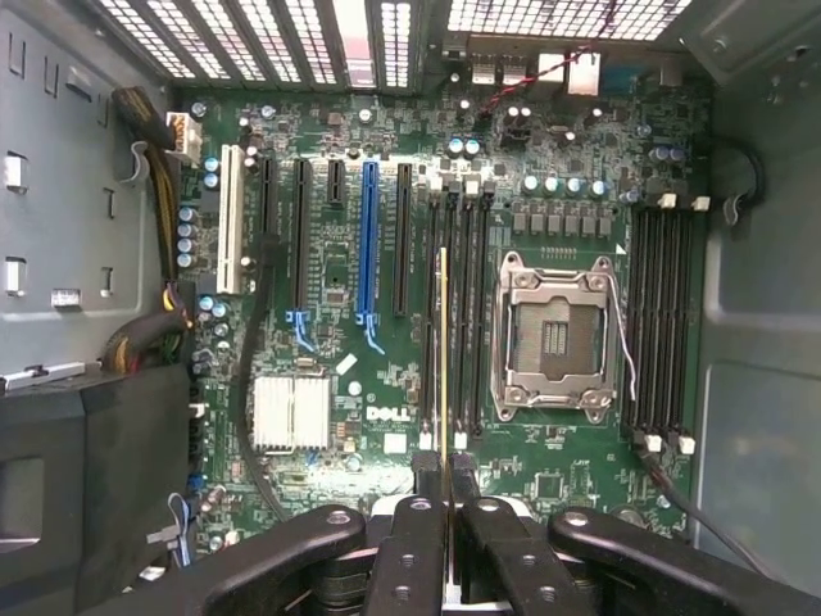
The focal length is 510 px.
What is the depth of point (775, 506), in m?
0.249
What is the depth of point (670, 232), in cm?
30.6
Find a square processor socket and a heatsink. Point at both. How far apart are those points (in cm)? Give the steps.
Square processor socket: at (554, 339), depth ~ 30.7 cm
Heatsink: at (291, 404), depth ~ 30.4 cm
Difference in the image plane ~ 16.4 cm
Depth difference = 30.7 - 30.4 = 0.3 cm
Total distance = sqrt(difference in the image plane**2 + depth difference**2) = sqrt(16.4**2 + 0.3**2) = 16.4 cm
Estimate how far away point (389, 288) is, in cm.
30.7
